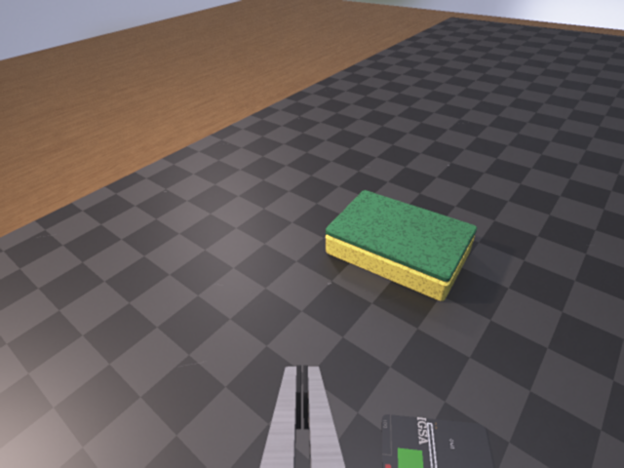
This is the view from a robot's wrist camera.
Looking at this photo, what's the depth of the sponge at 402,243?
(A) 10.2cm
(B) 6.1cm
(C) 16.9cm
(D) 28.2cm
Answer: (D)
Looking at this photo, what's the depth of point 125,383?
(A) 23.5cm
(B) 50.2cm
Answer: (A)
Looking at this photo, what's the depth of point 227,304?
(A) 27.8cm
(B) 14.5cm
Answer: (A)
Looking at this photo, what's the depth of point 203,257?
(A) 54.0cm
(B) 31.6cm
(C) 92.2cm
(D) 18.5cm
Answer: (B)
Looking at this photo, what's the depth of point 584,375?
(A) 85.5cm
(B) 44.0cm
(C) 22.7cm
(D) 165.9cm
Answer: (C)
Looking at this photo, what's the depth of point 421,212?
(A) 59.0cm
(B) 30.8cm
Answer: (B)
